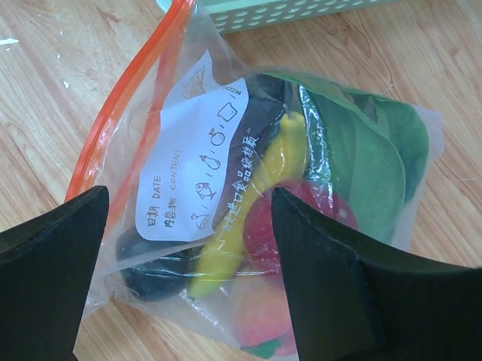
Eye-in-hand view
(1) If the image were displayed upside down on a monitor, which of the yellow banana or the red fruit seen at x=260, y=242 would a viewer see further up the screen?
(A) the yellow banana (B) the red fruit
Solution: B
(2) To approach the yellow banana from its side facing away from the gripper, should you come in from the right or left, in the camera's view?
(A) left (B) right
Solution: B
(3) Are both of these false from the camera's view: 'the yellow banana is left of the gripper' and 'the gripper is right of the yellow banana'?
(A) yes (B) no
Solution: A
